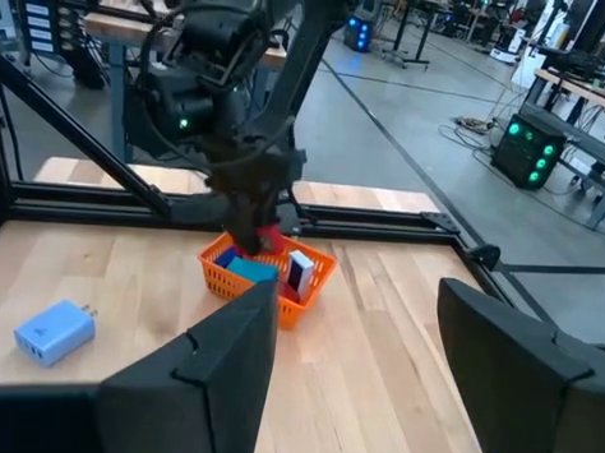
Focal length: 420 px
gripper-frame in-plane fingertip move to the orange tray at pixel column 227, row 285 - 12.9 cm left, 19.2 cm down
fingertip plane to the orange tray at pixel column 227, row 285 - 35.8 cm
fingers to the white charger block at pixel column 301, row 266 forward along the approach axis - 38.2 cm
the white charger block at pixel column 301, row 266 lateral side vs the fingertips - left
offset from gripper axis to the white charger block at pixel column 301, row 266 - 3.9 cm left, 17.8 cm down
